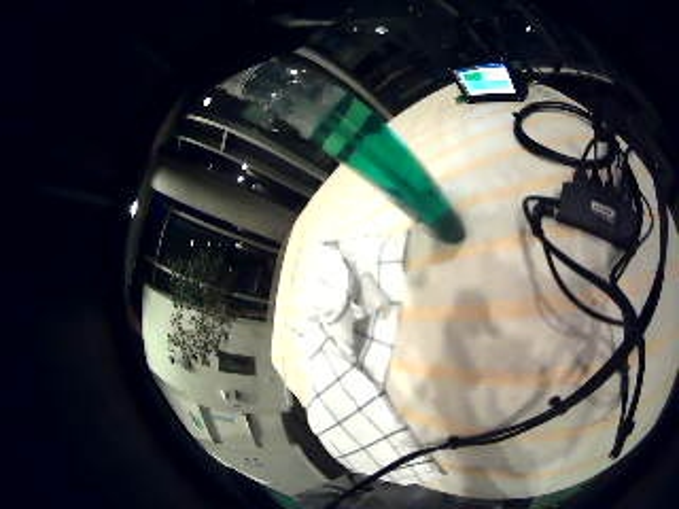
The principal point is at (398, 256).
Looking at the spot at pixel x=533, y=232 and the spot at pixel x=399, y=408, the camera sits closer to the spot at pixel x=533, y=232.
The distance between the lens and the spot at pixel x=493, y=172 is 182 mm.
Of the pair the spot at pixel x=520, y=185 and the spot at pixel x=531, y=285, the one farther out is the spot at pixel x=520, y=185.
A straight line from the spot at pixel x=520, y=185 to the spot at pixel x=399, y=408 would be 305 mm long.
The picture puts the spot at pixel x=510, y=164 at a depth of 168 mm.
